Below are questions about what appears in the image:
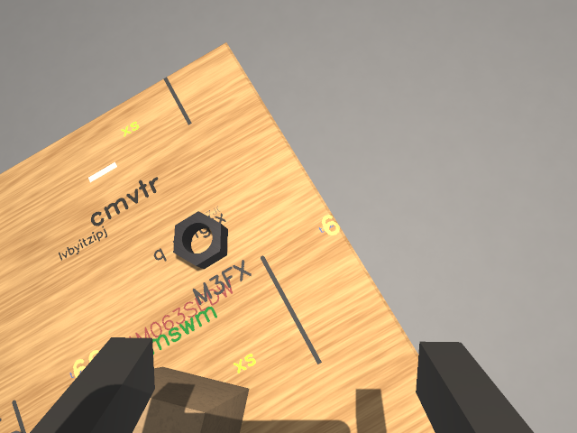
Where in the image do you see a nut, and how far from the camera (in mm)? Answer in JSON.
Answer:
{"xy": [187, 234], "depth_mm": 302}

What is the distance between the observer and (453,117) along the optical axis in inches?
49.86

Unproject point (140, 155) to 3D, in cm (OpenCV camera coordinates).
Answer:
(-11.2, -4.6, 33.3)

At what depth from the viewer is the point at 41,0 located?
5.269 feet

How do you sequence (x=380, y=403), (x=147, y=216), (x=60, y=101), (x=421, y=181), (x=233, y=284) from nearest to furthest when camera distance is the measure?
(x=380, y=403) → (x=233, y=284) → (x=147, y=216) → (x=421, y=181) → (x=60, y=101)

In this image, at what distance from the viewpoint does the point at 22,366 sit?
0.305m

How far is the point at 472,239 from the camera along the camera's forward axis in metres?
1.175

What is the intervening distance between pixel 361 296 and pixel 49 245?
0.753 feet

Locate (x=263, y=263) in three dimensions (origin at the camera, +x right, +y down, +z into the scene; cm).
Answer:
(-1.7, 3.2, 29.8)

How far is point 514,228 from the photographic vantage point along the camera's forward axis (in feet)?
3.827

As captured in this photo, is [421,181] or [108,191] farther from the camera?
[421,181]

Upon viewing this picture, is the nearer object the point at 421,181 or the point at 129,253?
the point at 129,253

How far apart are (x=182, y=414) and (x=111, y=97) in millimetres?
1450

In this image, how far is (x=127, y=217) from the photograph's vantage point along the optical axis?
322 mm

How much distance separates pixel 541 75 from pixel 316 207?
125.1 cm

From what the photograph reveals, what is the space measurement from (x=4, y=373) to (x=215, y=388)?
16.3cm

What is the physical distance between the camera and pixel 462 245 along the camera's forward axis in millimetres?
1175

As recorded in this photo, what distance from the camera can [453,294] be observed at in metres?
1.148
